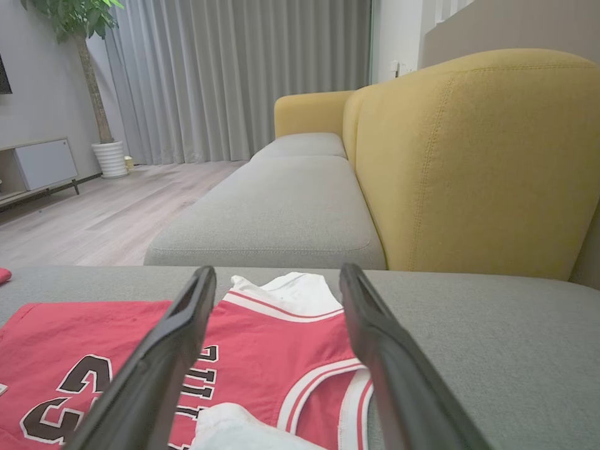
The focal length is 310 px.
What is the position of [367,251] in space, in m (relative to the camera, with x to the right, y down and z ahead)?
(0.141, 0.057, 0.665)

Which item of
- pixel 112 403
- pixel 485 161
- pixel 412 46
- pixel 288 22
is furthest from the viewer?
pixel 288 22

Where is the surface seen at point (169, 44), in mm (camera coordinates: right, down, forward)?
(-1496, -2076, 3544)

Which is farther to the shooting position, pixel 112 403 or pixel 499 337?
pixel 499 337

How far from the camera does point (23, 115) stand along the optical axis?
248.6 cm

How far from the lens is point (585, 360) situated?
0.988 ft

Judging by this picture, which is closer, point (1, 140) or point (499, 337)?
point (499, 337)

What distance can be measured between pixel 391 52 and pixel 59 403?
104.89 inches

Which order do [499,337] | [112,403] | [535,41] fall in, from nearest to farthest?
[112,403] < [499,337] < [535,41]

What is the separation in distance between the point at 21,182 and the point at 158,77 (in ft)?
7.05

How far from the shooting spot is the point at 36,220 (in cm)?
199.3

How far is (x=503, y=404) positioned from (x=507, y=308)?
0.16m

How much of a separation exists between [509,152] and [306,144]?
66.20 inches

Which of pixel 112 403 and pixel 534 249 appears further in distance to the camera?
pixel 534 249

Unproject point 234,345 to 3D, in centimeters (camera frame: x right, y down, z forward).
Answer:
(-6.6, 12.3, 30.1)

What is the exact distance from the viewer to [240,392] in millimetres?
255

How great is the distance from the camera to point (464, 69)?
1.679 ft

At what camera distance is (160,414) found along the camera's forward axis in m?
0.06

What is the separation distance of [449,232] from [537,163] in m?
0.16

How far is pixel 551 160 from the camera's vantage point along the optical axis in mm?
496

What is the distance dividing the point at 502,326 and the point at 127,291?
1.600ft

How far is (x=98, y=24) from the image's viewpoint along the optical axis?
2747 millimetres

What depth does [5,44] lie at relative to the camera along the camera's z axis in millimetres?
2346
